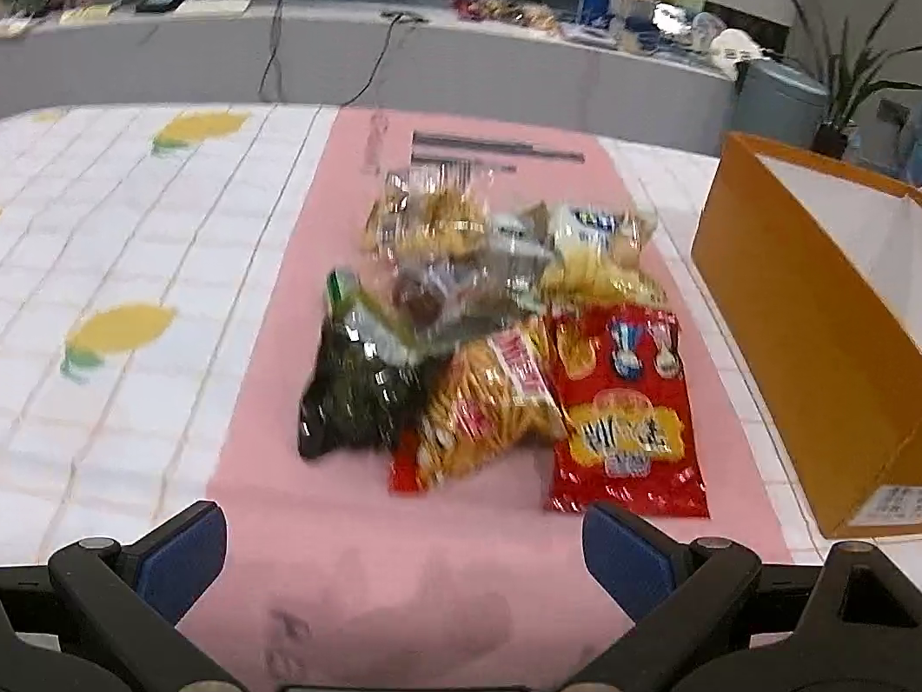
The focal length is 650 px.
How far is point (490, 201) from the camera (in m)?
0.542
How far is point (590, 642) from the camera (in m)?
0.261
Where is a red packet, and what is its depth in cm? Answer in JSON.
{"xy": [626, 418], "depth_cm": 31.5}
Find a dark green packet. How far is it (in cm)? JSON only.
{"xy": [356, 392], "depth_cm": 31.6}
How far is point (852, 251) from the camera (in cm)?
46.9
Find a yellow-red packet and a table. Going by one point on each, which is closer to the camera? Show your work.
Yellow-red packet: pixel (487, 409), depth ~ 30.2 cm
Table: pixel (54, 262), depth ~ 42.4 cm
Depths: 30.2 < 42.4
Closer to the camera: yellow-red packet
